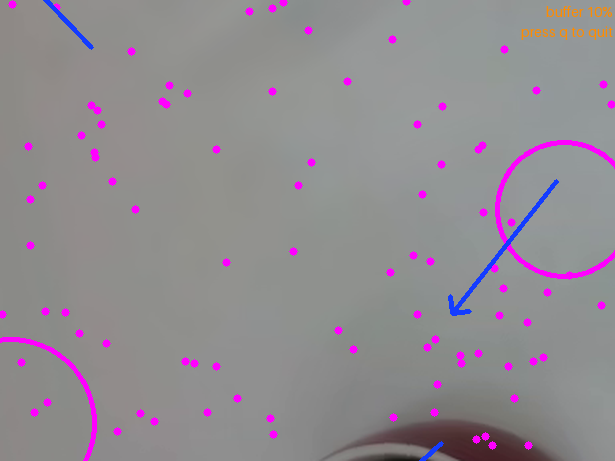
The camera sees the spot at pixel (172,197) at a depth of 36.8 cm.
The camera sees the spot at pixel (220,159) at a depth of 36.0 cm.
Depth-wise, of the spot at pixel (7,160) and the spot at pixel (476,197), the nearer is the spot at pixel (476,197).
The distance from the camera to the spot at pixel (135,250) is 37.2 cm.
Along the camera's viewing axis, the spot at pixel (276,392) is 33.6 cm out.
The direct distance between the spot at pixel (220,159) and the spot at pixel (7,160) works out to 10.5 cm.
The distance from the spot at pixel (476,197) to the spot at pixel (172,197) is 11.8 cm.
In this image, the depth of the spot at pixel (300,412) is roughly 33.0 cm.
